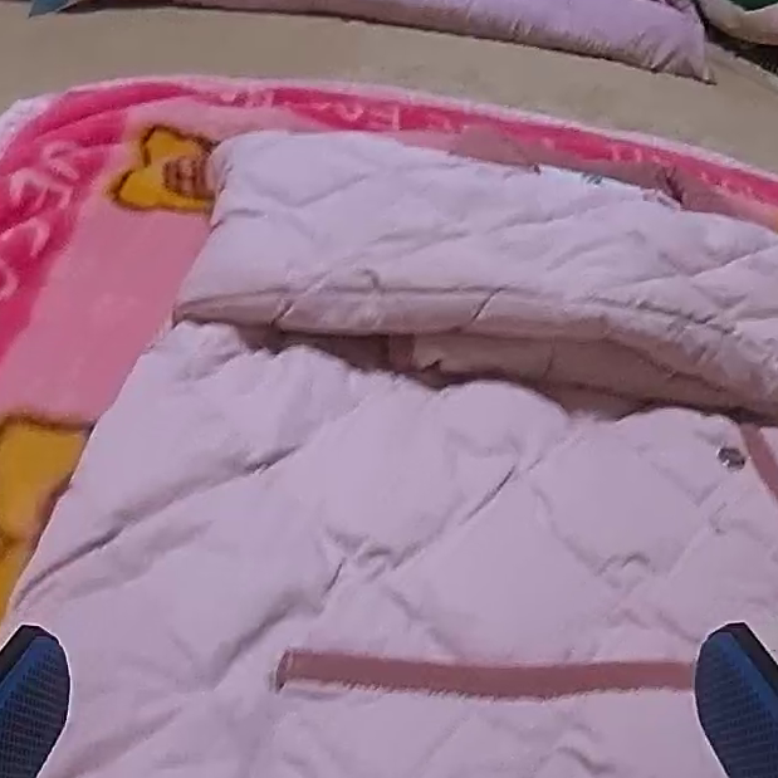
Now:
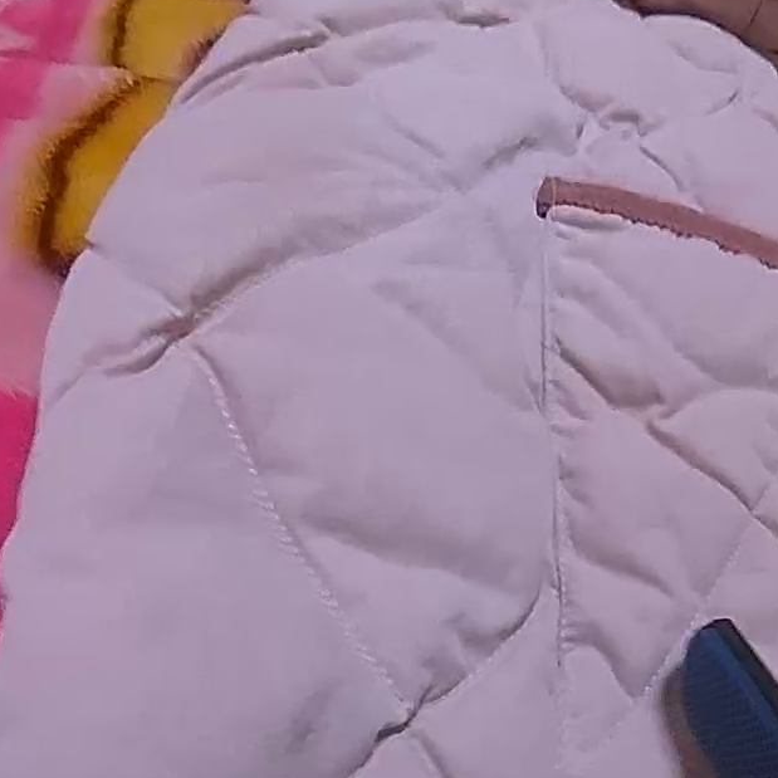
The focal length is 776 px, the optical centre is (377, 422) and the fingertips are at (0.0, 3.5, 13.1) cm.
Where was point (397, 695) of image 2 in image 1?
out of view
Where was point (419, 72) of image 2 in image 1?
[191, 558]
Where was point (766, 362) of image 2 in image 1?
out of view
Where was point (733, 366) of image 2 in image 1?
out of view
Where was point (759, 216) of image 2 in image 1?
[486, 638]
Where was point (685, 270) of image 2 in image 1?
[382, 735]
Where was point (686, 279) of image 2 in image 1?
[381, 743]
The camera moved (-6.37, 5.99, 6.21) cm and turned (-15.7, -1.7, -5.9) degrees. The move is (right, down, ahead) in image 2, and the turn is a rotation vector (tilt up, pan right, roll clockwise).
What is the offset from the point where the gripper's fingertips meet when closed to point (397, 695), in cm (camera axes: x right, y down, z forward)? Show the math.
Match in image 1: out of view, so can't triangulate
Depth ≈ 10.3 cm
Right of the camera ≈ 0.3 cm
Down from the camera ≈ 3.8 cm
From the fingertips = (right, down, depth) - fingertips = (0.3, 3.8, 10.3) - (0.0, 3.5, 13.1) = (0.3, 0.3, -2.8) cm
Would the fingertips close on that exact spot? maybe
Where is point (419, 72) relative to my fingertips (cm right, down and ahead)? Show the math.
Match in image 1: (191, 558)
Lens distortion: too large to triangulate
Depth ≈ 18.2 cm
Right of the camera ≈ 1.0 cm
Down from the camera ≈ -8.9 cm
From the fingertips = (right, down, depth) - fingertips = (1.0, -8.9, 18.2) - (0.0, 3.5, 13.1) = (1.0, -12.4, 5.1) cm
Would the fingertips close on that exact spot? no
